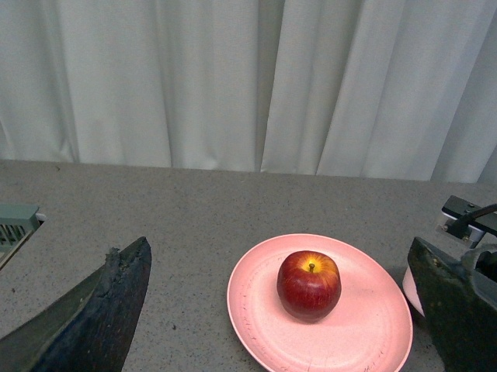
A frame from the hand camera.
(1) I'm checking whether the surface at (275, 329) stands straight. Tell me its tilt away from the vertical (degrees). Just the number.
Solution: 88
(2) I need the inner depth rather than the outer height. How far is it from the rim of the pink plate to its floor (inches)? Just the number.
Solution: 0.9
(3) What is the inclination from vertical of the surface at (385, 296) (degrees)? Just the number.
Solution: 48
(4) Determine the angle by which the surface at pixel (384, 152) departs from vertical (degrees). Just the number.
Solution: 1
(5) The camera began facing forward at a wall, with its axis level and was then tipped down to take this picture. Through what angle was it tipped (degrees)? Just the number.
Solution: 33
